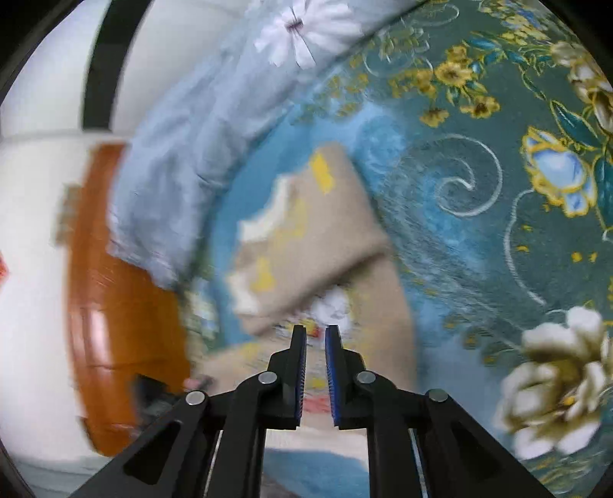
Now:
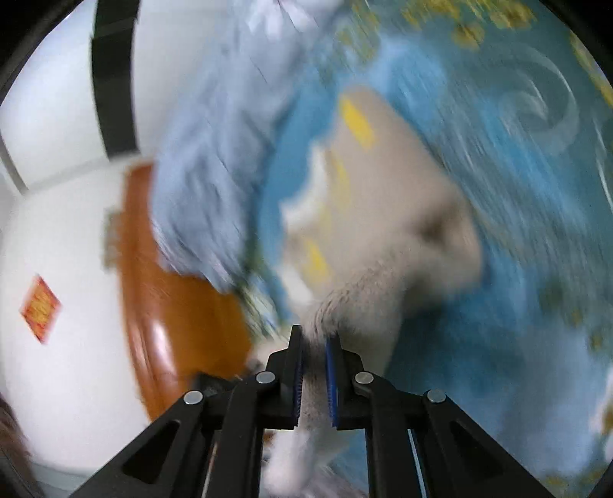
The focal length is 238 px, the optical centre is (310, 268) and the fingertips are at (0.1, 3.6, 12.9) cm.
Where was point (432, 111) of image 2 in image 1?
[383, 174]
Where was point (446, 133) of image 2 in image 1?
[389, 195]
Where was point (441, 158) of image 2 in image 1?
[380, 213]
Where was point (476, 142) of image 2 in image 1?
[410, 206]
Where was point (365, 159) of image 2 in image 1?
[322, 200]
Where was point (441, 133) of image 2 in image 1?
[385, 194]
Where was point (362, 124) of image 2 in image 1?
[326, 171]
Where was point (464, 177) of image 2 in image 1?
[395, 231]
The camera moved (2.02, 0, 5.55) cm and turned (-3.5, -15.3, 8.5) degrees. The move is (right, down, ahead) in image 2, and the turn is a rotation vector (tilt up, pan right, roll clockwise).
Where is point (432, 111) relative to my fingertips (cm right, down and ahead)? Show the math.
Same point in image 1: (383, 174)
Lens distortion: too large to triangulate
Depth by eye: about 15.3 cm
Right of the camera: about 10.7 cm
Down from the camera: about -13.7 cm
From the fingertips = (right, down, depth) - fingertips = (10.7, -13.7, 15.3) - (0.1, 3.6, 12.9) = (10.6, -17.3, 2.4) cm
Would the fingertips close on that exact spot? no
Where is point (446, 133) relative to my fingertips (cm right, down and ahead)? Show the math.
Same point in image 1: (389, 195)
Lens distortion: too large to triangulate
Depth by eye: about 15.0 cm
Right of the camera: about 11.4 cm
Down from the camera: about -11.2 cm
From the fingertips = (right, down, depth) - fingertips = (11.4, -11.2, 15.0) - (0.1, 3.6, 12.9) = (11.3, -14.8, 2.1) cm
Would the fingertips close on that exact spot? no
